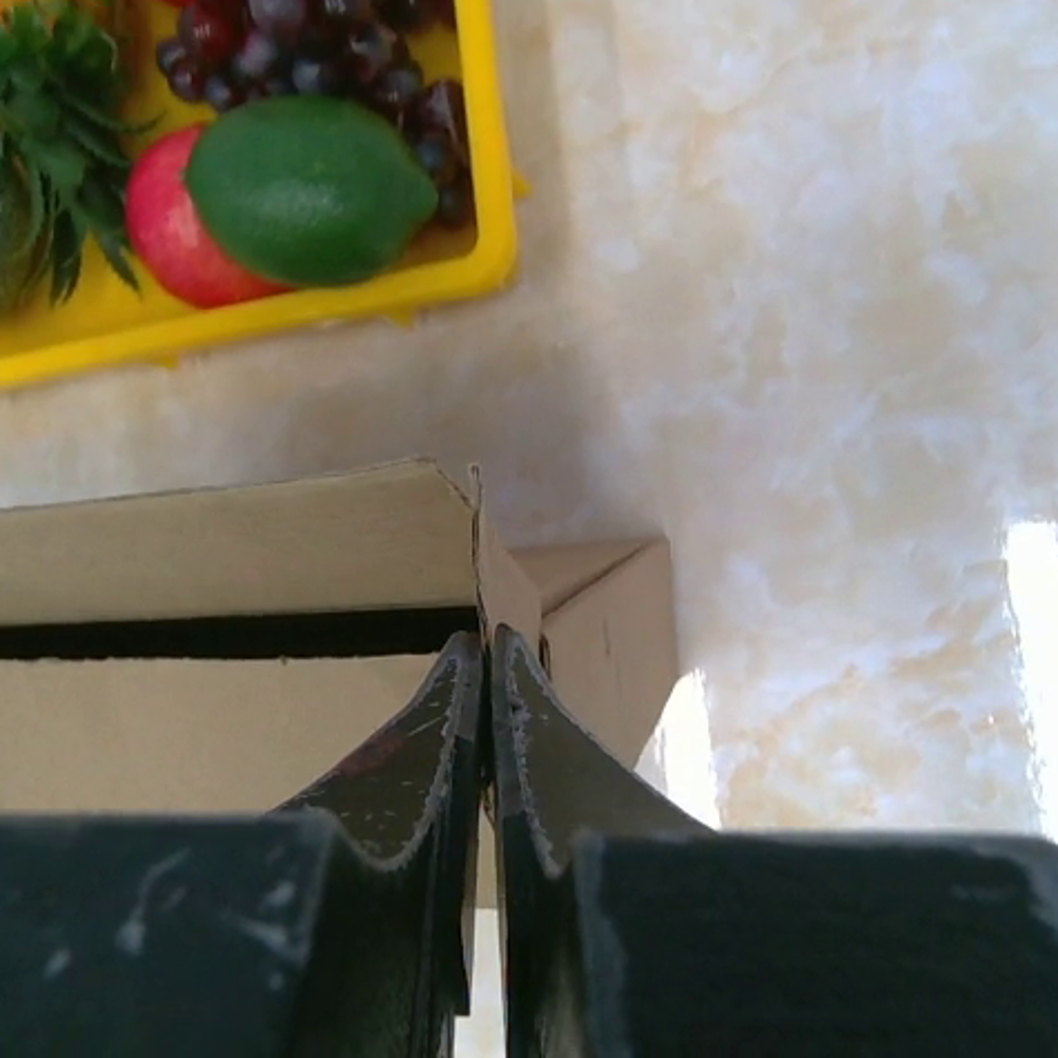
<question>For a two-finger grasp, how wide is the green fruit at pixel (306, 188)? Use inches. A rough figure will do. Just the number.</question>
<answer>3</answer>
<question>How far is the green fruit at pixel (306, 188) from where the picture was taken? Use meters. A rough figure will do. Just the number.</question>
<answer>0.28</answer>
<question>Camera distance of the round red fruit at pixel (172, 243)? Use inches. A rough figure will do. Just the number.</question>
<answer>13</answer>
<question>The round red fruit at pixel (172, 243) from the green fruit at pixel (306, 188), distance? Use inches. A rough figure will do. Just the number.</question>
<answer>3</answer>
